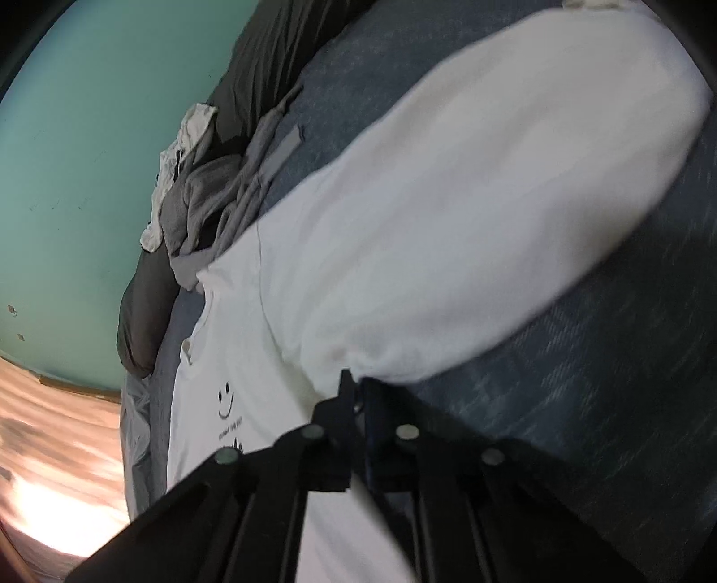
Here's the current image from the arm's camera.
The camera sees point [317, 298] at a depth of 16 cm.
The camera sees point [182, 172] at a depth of 50 cm.
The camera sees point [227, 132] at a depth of 50 cm.
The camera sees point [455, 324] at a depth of 9 cm.
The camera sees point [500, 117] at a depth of 9 cm.
